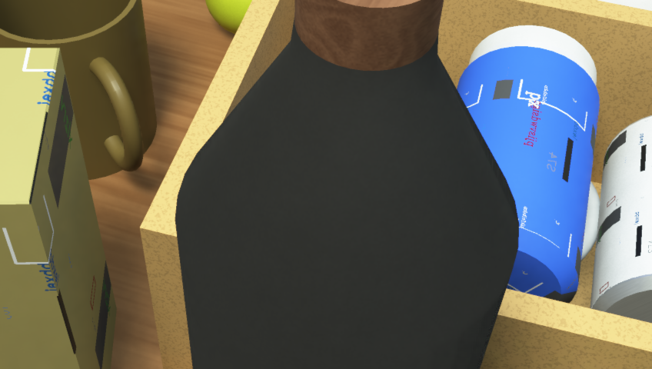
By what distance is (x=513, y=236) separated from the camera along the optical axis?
0.24m

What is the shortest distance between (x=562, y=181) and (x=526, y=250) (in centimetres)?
3.9

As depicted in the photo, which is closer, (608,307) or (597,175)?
(608,307)

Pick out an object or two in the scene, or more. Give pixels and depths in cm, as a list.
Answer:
- mug (94,71): 48.7 cm

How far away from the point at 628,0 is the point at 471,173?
19.79 inches

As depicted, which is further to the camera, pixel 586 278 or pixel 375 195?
pixel 586 278

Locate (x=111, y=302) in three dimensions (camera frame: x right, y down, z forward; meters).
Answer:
(-0.106, 0.058, 0.480)

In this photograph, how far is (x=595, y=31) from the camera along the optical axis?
48.8 cm

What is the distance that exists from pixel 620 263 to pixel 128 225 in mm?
263

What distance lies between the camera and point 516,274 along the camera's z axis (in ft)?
1.26

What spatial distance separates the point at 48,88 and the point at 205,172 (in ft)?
0.45

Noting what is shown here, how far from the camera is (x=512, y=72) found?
0.43 m

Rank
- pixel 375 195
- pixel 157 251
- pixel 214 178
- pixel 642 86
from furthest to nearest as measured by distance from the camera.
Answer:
pixel 642 86, pixel 157 251, pixel 214 178, pixel 375 195

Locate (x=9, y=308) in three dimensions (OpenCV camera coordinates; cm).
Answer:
(-11.7, 4.6, 36.0)

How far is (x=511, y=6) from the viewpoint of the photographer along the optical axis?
0.49 meters

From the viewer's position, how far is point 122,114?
19.04 inches

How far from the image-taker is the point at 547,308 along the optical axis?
368 mm

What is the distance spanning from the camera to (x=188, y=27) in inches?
25.28
